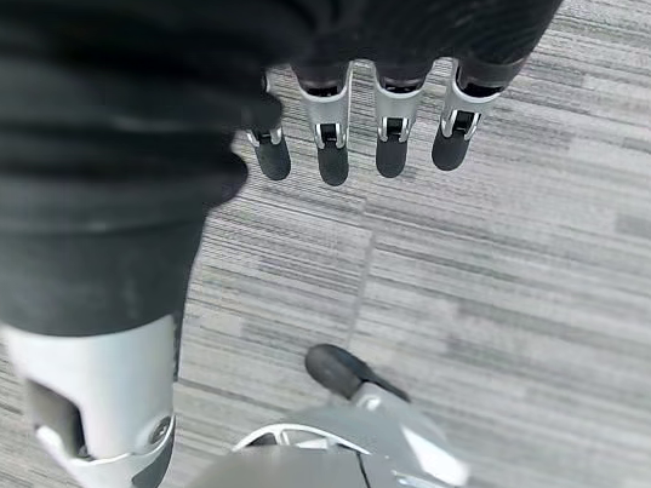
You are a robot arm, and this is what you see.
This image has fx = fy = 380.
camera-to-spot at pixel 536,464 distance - 57.3 cm
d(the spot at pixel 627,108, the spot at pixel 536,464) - 55.2 cm
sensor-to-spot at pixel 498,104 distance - 60.5 cm
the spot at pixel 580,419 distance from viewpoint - 57.0 cm
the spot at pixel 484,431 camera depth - 58.2 cm
